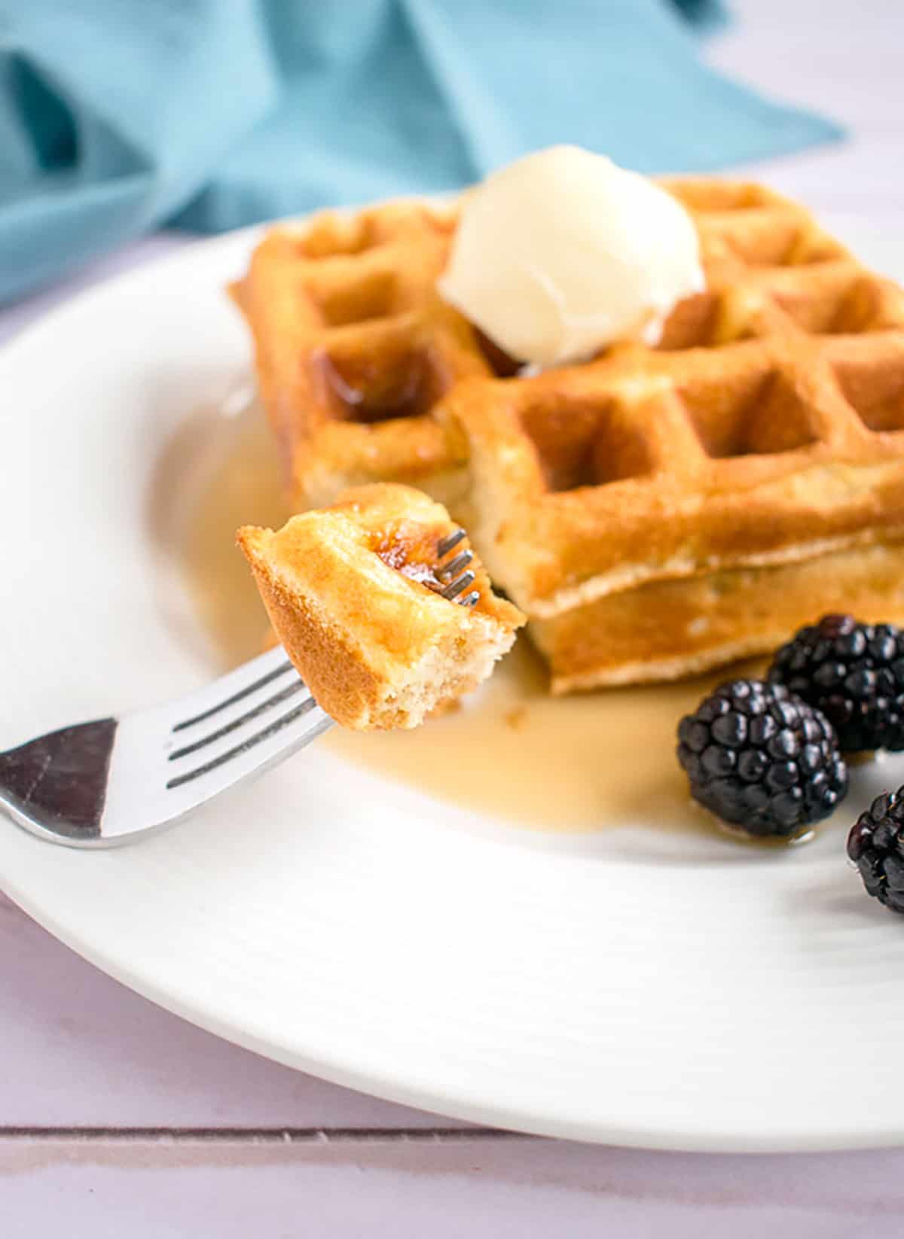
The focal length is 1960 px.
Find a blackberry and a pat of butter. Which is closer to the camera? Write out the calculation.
Blackberry: pixel (761, 759), depth ≈ 26.1 cm
Pat of butter: pixel (569, 255), depth ≈ 29.7 cm
Depths: 26.1 < 29.7
Answer: blackberry
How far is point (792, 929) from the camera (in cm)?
24.8
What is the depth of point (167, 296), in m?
0.361
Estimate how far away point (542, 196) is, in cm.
29.9
